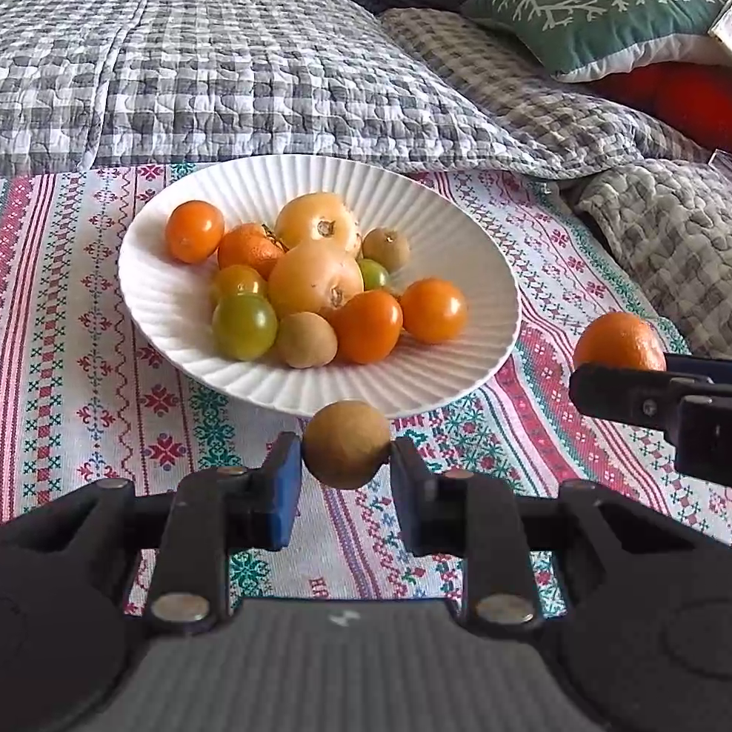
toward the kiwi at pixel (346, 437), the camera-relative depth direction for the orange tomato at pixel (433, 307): closer
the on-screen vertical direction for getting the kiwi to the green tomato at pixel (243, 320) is up
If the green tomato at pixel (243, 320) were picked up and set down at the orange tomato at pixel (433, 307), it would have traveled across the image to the right.
